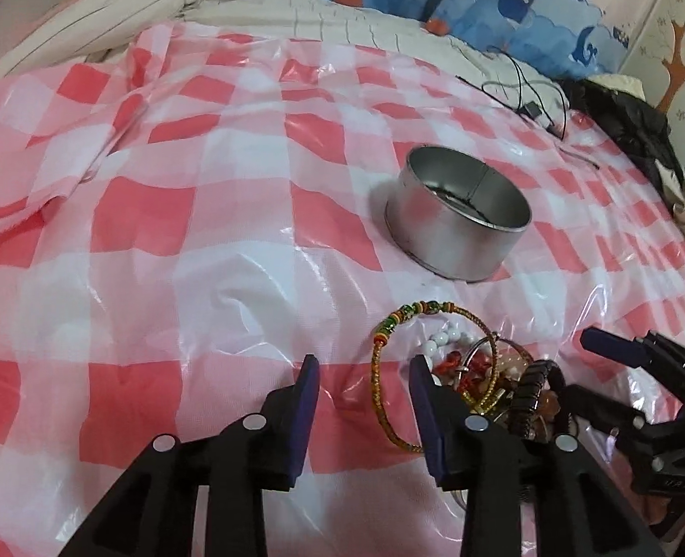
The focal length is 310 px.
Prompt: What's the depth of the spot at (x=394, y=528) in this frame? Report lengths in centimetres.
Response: Somewhere near 9 centimetres.

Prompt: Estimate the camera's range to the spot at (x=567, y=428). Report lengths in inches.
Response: It's 5 inches away.

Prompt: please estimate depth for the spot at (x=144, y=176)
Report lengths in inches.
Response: 6 inches, roughly.

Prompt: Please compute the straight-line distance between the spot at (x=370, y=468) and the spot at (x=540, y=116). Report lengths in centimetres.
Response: That's roughly 81 centimetres.

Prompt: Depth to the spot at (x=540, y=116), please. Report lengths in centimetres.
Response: Maybe 57 centimetres.

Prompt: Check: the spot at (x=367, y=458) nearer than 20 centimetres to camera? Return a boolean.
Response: true

